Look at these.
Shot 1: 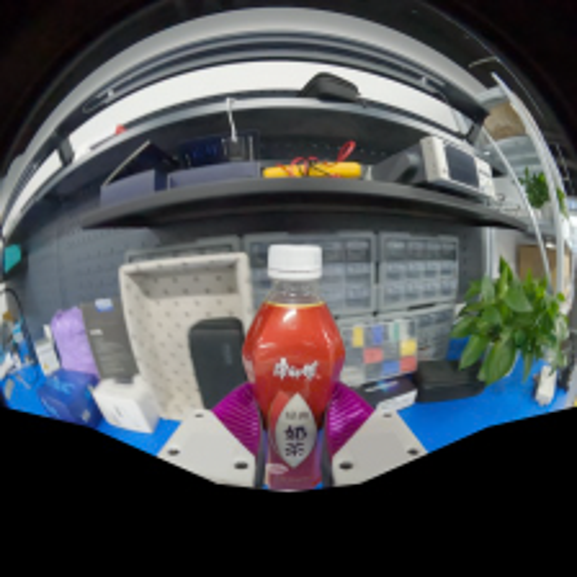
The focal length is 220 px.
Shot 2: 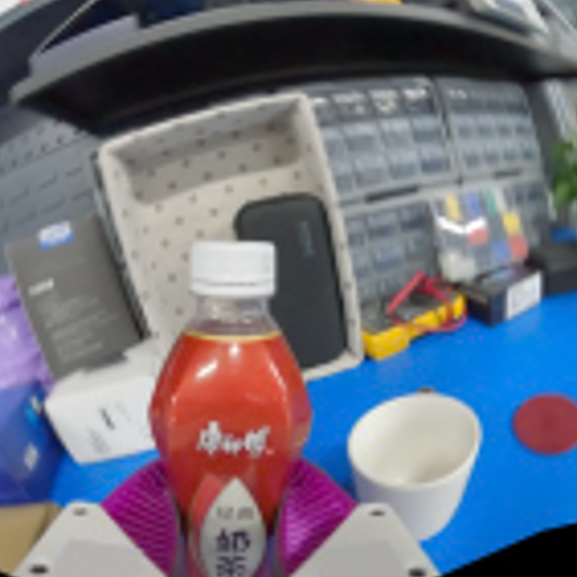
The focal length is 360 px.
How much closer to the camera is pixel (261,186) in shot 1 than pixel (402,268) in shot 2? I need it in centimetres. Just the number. 27.6
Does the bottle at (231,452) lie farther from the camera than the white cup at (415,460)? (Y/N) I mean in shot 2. N.
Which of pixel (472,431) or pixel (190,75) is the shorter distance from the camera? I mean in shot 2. pixel (472,431)
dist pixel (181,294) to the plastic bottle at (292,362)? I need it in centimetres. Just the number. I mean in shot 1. 39.9
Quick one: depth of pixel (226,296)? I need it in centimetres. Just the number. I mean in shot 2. 10.0
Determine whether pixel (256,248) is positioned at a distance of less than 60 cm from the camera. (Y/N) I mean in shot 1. Y.
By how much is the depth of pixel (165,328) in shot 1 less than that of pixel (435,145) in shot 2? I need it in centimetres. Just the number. 9.1
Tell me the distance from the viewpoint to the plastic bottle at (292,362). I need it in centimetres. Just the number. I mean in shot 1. 9.2
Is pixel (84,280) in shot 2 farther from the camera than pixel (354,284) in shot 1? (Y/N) N.
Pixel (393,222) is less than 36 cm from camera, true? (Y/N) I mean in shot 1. N.
